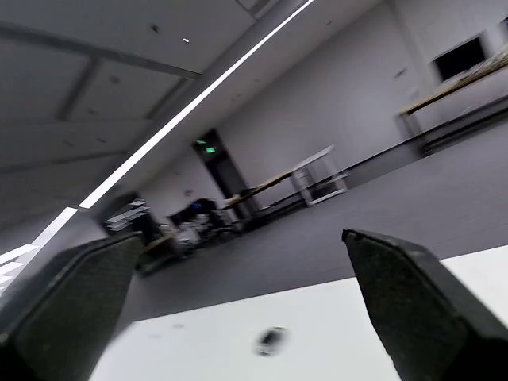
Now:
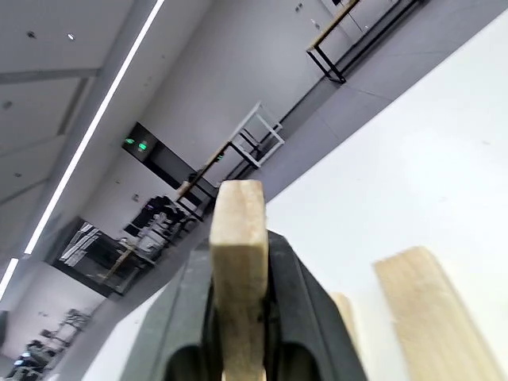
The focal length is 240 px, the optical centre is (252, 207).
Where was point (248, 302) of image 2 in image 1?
out of view
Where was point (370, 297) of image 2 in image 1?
out of view
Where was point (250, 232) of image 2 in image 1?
out of view
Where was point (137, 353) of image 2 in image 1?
on the gripper
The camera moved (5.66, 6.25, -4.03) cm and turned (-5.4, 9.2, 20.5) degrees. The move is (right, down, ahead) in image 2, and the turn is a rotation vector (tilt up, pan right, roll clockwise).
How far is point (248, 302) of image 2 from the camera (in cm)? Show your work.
In image 1: out of view, so can't triangulate
Estimated depth ≈ 6.3 cm
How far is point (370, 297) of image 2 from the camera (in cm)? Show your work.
In image 1: out of view, so can't triangulate
Estimated depth ≈ 19.7 cm
